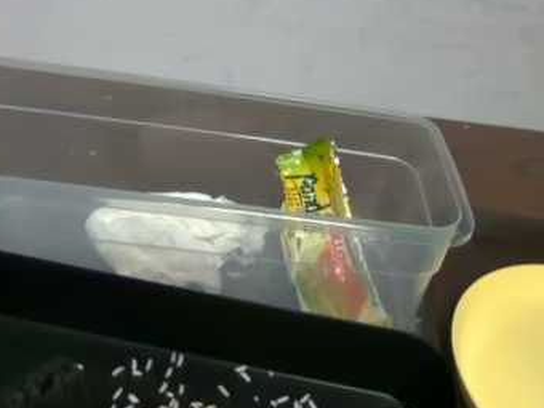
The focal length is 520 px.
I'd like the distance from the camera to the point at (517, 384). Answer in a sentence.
Looking through the camera, the point at (517, 384) is about 0.287m away.
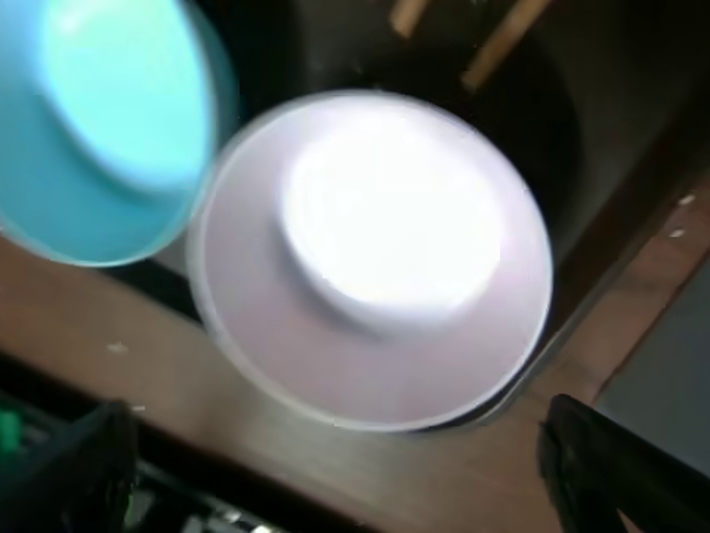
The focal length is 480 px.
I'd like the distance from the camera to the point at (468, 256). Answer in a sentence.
Looking through the camera, the point at (468, 256) is about 0.181m away.
